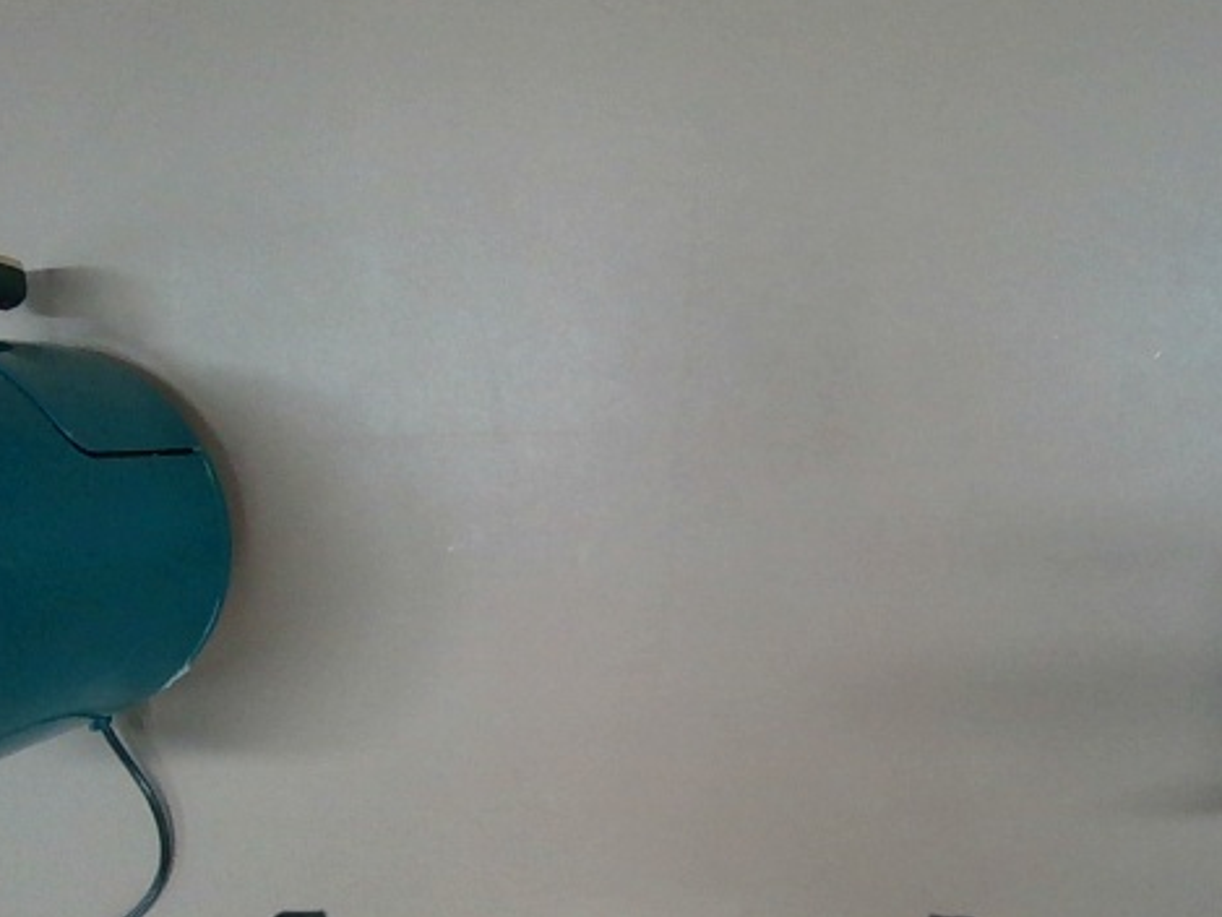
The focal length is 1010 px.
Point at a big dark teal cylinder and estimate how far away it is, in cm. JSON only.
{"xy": [37, 504], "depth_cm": 47.5}
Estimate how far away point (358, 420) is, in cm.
61.8
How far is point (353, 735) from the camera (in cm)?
64.7
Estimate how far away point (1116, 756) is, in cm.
61.1
